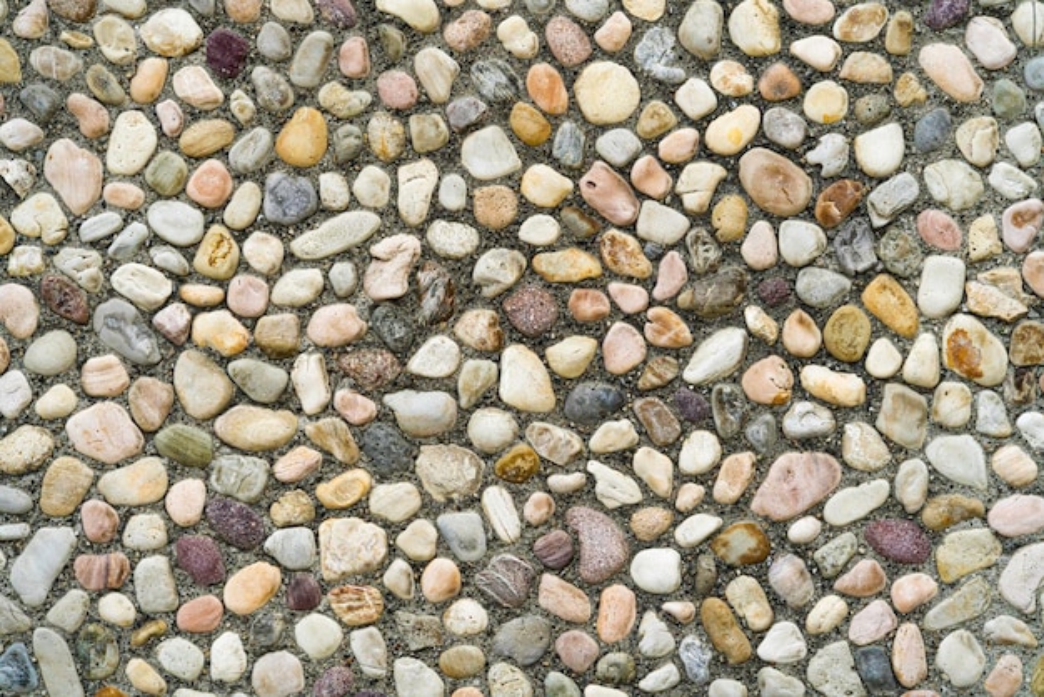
Operator: What distance separates the tan pebble at 566,265 from the camera? In m, please. Just the number.
Robot: 1.014
Operator: What distance is the brown pebble at 724,631 from the camera at? In m, please. Just the number.
Robot: 1.011
Operator: Judging from the image, how far is the point at 184,242 from the brown pebble at 724,631? In m, please. Just the number.
Robot: 0.402
Operator: Tell me the distance from the viewpoint to the point at 184,242. In m, please. Just the number.
Robot: 1.017
Operator: So is the grey pebble at 125,332 further from the camera than 0.6 m, would you say? Yes or no?
Robot: Yes
Operator: the depth at the point at 107,484? In m, please. Just the number.
Robot: 1.016
